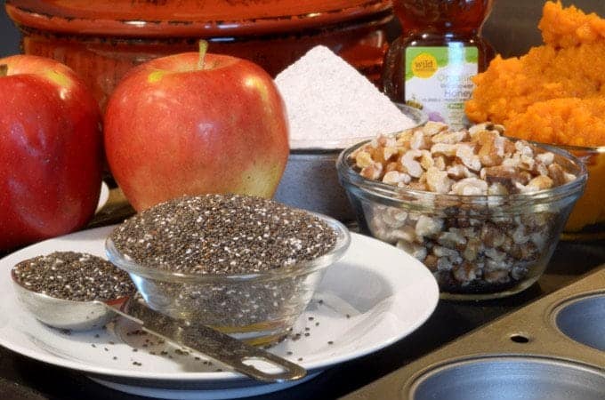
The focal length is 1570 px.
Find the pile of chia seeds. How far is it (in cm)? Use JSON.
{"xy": [222, 236], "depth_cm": 59.5}
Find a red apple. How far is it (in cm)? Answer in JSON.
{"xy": [195, 130], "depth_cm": 67.6}
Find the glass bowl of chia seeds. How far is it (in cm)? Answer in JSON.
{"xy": [229, 260], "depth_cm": 58.3}
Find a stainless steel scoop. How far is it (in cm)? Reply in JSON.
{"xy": [160, 330], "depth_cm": 57.9}
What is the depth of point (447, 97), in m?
0.785
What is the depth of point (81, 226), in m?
0.719
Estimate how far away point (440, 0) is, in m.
0.791
